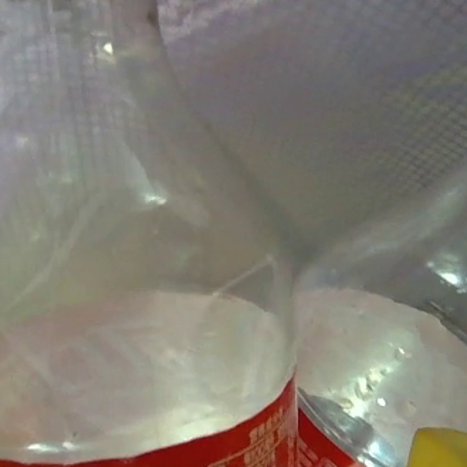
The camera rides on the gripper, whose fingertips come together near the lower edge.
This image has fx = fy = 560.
The move that takes the tool tip to the bottle at pixel column 108, row 314, in its own frame, is 1.0 cm to the left, 3.2 cm up and 0.5 cm back.
